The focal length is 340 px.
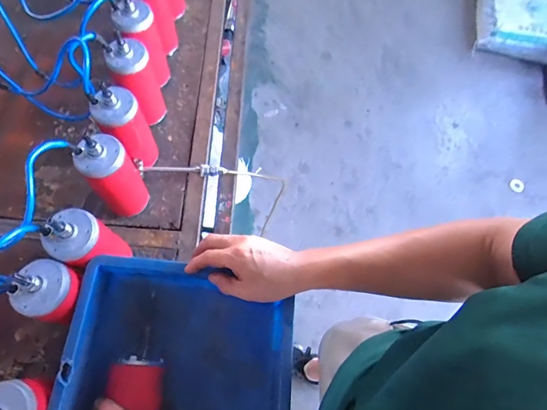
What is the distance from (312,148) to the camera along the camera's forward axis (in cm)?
162.3

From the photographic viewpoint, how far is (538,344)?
0.247 metres

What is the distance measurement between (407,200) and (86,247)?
1.436 m

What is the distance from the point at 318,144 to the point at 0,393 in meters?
1.464

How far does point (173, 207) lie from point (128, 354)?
27.4cm

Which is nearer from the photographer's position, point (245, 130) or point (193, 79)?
point (193, 79)

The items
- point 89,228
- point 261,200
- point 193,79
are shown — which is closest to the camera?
point 89,228

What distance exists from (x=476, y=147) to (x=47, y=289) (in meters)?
1.791

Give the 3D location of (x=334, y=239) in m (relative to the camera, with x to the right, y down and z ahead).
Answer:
(0.266, 0.154, 1.553)

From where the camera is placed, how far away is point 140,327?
540 mm

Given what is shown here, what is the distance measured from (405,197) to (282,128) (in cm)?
64.5

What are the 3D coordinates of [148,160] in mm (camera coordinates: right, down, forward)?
(-242, -86, 645)

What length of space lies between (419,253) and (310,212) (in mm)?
1143

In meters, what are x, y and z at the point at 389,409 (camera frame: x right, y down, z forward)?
(0.111, 0.197, 0.341)

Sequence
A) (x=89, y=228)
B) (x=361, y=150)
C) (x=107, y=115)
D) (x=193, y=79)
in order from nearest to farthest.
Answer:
(x=89, y=228) → (x=107, y=115) → (x=193, y=79) → (x=361, y=150)

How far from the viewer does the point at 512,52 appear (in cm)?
186.3

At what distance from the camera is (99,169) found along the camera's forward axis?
492mm

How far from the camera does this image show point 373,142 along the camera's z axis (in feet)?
5.525

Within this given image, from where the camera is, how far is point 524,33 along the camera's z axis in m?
1.850

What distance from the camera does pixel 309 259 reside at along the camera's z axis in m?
0.446

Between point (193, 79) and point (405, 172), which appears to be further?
point (405, 172)

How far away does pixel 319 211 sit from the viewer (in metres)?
1.567

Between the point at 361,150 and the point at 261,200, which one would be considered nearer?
the point at 261,200
